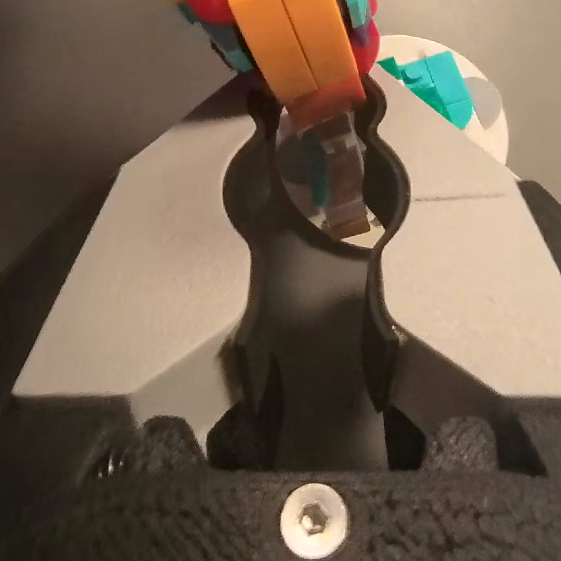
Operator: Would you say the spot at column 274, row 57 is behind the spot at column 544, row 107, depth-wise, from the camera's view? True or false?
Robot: False.
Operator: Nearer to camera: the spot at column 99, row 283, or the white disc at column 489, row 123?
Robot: spot at column 99, row 283
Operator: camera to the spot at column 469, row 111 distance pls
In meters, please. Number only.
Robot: 0.142
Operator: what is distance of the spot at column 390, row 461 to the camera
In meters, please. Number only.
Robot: 0.148
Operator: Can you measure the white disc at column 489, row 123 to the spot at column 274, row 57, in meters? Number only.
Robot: 0.080
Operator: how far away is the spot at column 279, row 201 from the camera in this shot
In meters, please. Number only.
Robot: 0.163
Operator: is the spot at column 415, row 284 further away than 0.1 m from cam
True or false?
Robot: False.
